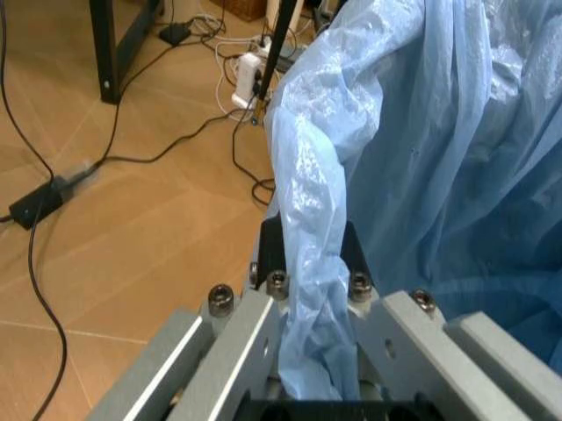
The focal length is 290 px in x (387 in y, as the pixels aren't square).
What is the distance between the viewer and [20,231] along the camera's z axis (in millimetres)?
687

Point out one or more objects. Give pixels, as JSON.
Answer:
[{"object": "bag", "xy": [318, 288]}]

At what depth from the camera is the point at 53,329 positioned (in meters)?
0.596

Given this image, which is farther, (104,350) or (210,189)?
(210,189)

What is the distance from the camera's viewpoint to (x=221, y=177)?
97.7 cm

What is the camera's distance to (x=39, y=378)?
0.546 metres

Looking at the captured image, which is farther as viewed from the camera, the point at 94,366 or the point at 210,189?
the point at 210,189

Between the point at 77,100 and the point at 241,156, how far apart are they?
588 mm

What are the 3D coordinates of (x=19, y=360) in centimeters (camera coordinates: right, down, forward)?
(-51.3, 21.6, 55.4)

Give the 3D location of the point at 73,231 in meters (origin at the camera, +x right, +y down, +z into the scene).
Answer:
(-0.533, 0.035, 0.724)

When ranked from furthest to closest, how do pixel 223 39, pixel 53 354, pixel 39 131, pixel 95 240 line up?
pixel 223 39 > pixel 39 131 > pixel 95 240 > pixel 53 354

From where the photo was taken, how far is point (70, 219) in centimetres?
74.0

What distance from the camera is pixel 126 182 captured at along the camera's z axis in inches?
33.58

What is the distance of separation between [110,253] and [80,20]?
102.7 cm

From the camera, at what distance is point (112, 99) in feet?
3.303

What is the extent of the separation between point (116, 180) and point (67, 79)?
45.5cm

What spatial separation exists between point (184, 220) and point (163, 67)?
2.251ft

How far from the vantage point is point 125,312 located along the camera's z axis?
0.654 meters
